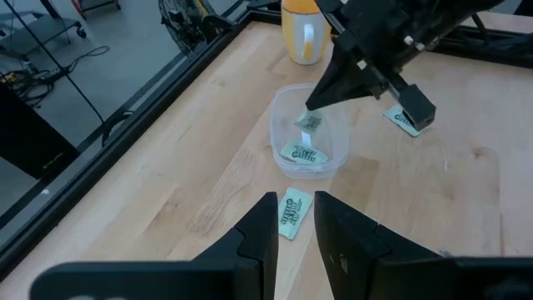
end effector tip to the pale green sachet near (295, 204) distance ... 8.8 inches
